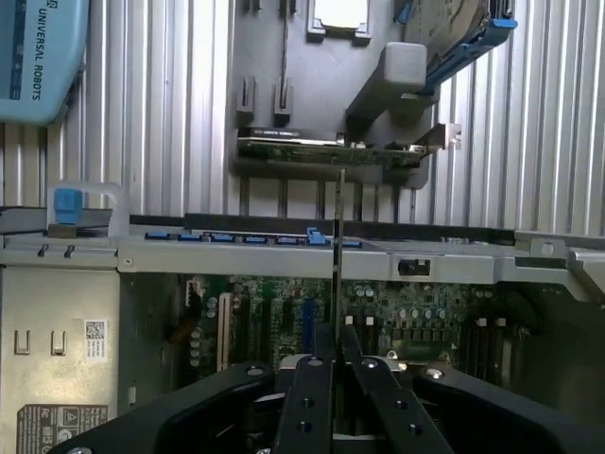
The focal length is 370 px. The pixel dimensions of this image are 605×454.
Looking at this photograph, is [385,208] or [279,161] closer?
[279,161]

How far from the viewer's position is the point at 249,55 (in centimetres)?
37.2

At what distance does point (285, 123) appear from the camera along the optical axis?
14.74 inches

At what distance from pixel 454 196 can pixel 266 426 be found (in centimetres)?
36.0

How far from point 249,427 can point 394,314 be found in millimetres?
300

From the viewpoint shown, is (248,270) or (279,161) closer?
(248,270)

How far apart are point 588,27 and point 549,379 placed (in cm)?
38.0

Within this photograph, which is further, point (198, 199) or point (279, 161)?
point (198, 199)

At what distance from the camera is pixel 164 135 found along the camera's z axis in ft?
1.232

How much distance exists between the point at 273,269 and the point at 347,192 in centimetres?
19.7

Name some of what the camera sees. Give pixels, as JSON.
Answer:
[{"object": "ram", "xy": [337, 255]}]

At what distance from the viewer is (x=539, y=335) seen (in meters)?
0.342

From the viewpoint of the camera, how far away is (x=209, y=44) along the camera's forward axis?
0.377 metres

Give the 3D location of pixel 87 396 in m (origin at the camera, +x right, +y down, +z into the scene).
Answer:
(-0.126, 0.097, 0.216)

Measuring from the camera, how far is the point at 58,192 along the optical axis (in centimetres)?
21.2

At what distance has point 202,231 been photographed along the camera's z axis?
1.192 feet

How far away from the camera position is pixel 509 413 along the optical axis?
8.4 centimetres

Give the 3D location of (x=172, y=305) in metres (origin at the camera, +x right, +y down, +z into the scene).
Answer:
(-0.116, 0.066, 0.333)
